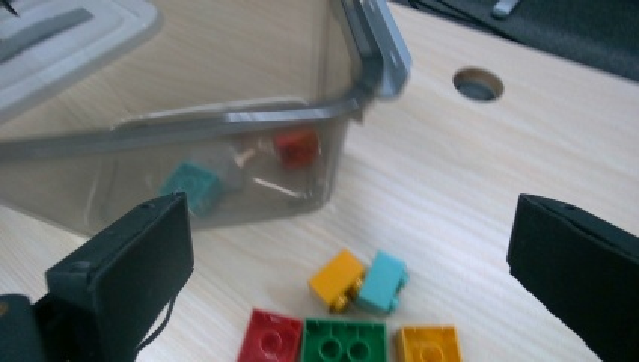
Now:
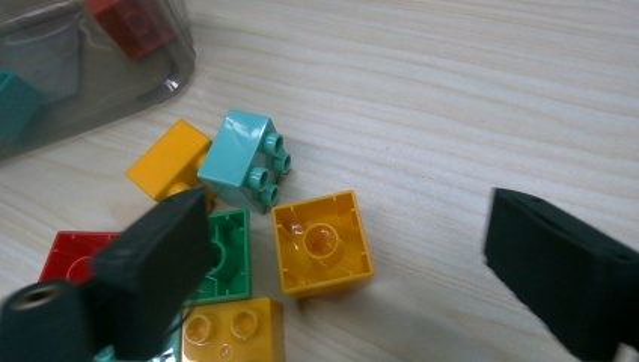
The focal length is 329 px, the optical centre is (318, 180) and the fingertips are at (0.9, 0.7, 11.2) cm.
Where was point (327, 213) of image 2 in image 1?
[437, 338]
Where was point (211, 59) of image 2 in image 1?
[342, 182]
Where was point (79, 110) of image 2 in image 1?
[245, 203]
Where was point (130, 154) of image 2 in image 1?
[279, 246]
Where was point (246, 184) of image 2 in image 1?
[390, 307]
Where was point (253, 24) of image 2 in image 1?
[374, 162]
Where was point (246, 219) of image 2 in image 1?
[385, 330]
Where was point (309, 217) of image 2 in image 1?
[425, 338]
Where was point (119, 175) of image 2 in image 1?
[270, 261]
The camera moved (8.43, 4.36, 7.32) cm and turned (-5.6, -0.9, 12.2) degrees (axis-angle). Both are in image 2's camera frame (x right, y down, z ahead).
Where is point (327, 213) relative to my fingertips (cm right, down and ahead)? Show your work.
Match in image 1: (437, 338)
Lens distortion: small
With the camera's turn undone = (437, 338) rotated by (5.6, 0.9, -12.2) degrees = (465, 273)
Shift in x = 465 - 327 = 138 px
Pixels from centre = 465 - 318 = 147 px
Depth = (focal length · move right - pixels from centre · move ahead) / shift = (329 · 8.43 - 147 · 7.32) / 138 = (2773.47 - 1076.04) / 138 = 1697.43 / 138 = 12.3 cm
Right of the camera = (x - centre x) · depth / focal length = (327 - 318) · 12.3 / 329 = 0.3 cm
Down from the camera = (y - centre y) · depth / focal length = (213 - 180) · 12.3 / 329 = 1.2 cm
From the fingertips = (right, down, depth) - fingertips = (0.3, 1.2, 12.3) - (0.9, 0.7, 11.2) = (-0.6, 0.5, 1.1) cm
Between the fingers? maybe
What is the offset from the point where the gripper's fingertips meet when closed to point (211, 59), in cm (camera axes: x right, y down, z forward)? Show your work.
Match in image 1: (342, 182)
Lens distortion: small
With the camera's turn undone = (342, 182) rotated by (5.6, 0.9, -12.2) degrees = (344, 144)
Shift in x = 344 - 211 = 133 px
Pixels from centre = 344 - 318 = 26 px
Depth = (focal length · move right - pixels from centre · move ahead) / shift = (329 · 8.43 - 26 · 7.32) / 133 = (2773.47 - 190.32) / 133 = 2583.15 / 133 = 19.4 cm
Right of the camera = (x - centre x) · depth / focal length = (211 - 318) · 19.4 / 329 = -6.3 cm
Down from the camera = (y - centre y) · depth / focal length = (59 - 180) · 19.4 / 329 = -7.1 cm
From the fingertips = (right, down, depth) - fingertips = (-6.3, -7.1, 19.4) - (0.9, 0.7, 11.2) = (-7.2, -7.8, 8.2) cm
Between the fingers? no
